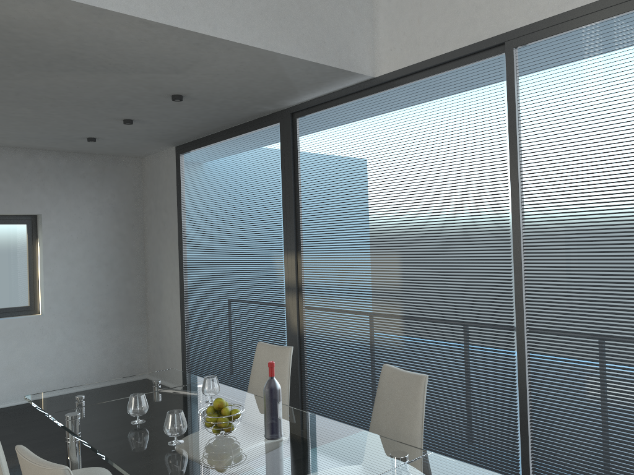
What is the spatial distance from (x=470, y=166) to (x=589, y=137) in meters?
0.70

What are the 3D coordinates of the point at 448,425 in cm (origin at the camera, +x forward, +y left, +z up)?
(336, -81, -115)

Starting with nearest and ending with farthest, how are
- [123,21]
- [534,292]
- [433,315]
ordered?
1. [123,21]
2. [534,292]
3. [433,315]

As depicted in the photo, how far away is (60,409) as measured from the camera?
291 centimetres

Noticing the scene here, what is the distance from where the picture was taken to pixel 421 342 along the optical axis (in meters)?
3.52

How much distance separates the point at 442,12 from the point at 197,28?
1495mm

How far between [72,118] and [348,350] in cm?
300

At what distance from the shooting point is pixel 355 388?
3965 millimetres

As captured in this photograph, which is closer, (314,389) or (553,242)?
(553,242)

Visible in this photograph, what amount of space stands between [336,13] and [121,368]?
484 cm

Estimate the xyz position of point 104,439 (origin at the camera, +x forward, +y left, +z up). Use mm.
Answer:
(2413, 935, -888)

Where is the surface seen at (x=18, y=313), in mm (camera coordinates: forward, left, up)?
(5961, 3243, -823)

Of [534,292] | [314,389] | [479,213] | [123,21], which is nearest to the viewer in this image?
[123,21]

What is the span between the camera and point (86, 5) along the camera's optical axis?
2533 millimetres

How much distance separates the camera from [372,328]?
3.84m

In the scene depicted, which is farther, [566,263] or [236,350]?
[236,350]

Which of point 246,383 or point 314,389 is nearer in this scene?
point 314,389

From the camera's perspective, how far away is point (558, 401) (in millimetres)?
2841

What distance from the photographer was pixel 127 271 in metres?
6.56

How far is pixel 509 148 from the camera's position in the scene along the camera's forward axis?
3.02 meters

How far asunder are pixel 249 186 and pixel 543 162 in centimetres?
278

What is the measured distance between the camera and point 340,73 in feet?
12.0

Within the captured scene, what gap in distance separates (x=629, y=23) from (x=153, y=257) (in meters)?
5.35
